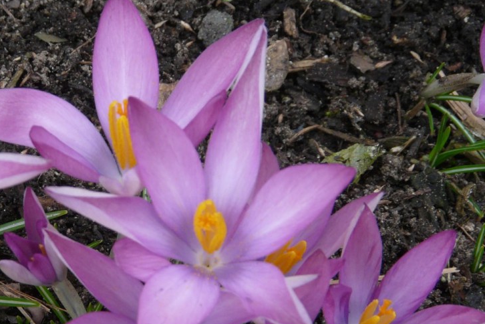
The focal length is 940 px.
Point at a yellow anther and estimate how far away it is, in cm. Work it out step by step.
Location: (121, 134)
Edge pixels: (115, 101), (126, 169)
Size in pixels = sqrt((126 - 115)^2 + (169 - 101)^2) = 69 px
True size: about 1.4 cm
Distance = focal length * true size / size in pixels = 940 * 1.4 / 69 = 19.1 cm
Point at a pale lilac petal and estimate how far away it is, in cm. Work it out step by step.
Location: (238, 142)
Edge pixels: (226, 223), (263, 37)
Size in pixels = sqrt((263 - 226)^2 + (223 - 37)^2) = 190 px
True size: about 3.6 cm
Distance = focal length * true size / size in pixels = 940 * 3.6 / 190 = 17.8 cm
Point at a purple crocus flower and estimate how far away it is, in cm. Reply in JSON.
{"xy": [212, 217], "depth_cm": 17.3}
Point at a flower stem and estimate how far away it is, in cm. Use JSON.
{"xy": [69, 298], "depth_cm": 19.9}
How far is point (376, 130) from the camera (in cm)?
28.4
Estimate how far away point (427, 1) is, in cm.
30.3
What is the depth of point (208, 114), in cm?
17.2
